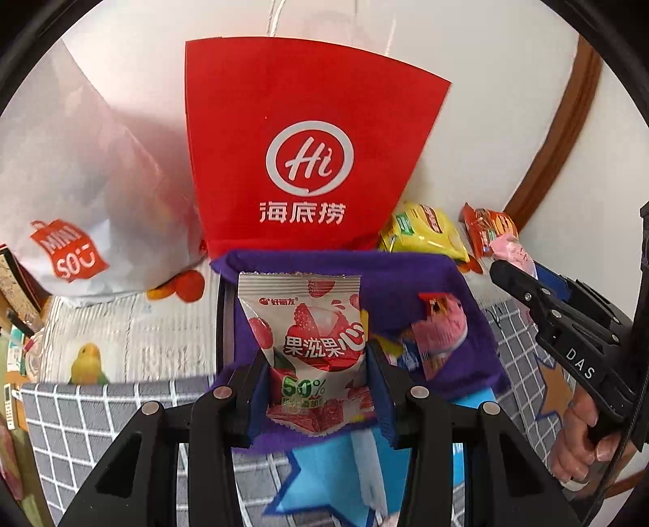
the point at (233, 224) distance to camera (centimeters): 26
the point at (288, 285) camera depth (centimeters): 12
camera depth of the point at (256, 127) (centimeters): 18
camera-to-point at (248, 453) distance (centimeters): 19
